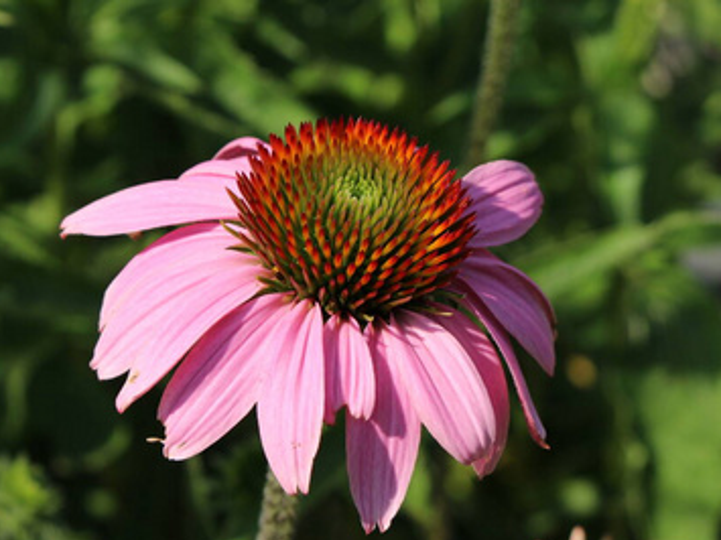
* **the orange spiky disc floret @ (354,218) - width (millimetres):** 36
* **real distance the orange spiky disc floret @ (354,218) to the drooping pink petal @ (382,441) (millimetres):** 38
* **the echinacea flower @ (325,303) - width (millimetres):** 76
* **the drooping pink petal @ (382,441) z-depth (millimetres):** 248
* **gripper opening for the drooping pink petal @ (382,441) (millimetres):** 10
